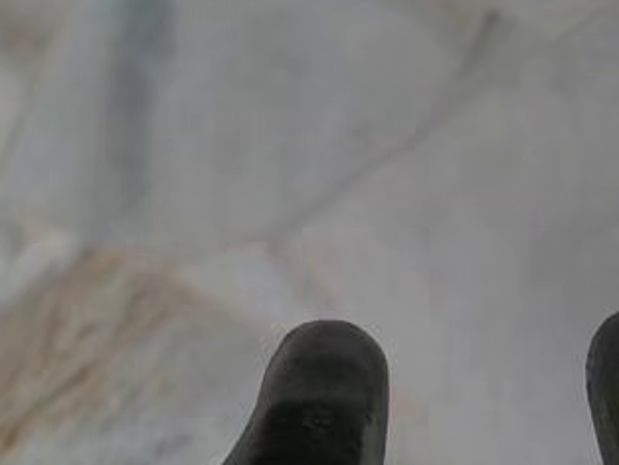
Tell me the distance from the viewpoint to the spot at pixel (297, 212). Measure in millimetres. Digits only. 686
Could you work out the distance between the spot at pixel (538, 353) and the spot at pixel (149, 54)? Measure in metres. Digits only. 0.421
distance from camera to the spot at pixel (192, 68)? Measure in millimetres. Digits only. 728
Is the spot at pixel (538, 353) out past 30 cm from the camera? Yes.
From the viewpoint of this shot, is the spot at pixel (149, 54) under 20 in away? No.
